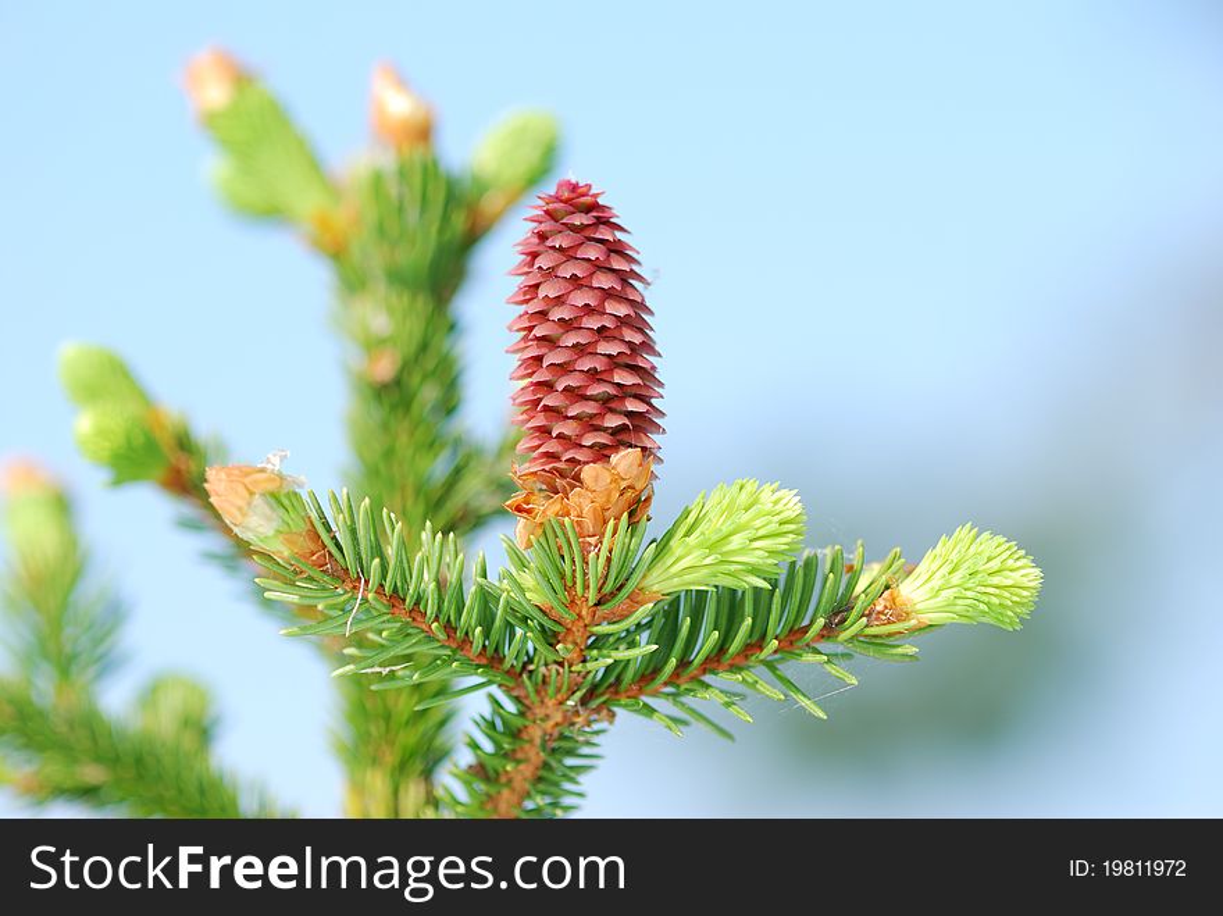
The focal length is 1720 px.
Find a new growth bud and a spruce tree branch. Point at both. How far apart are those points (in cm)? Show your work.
New growth bud: at (961, 587), depth ≈ 23.4 cm
Spruce tree branch: at (721, 665), depth ≈ 24.2 cm
Offset across the image ≈ 3.4 cm
Depth offset = 24.2 − 23.4 = 0.8 cm
Total distance = √(offset across the image² + depth offset²) = √(3.4² + 0.8²) = 3.5 cm
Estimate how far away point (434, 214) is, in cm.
36.2
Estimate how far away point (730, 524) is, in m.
0.227
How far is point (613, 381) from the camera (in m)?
0.233
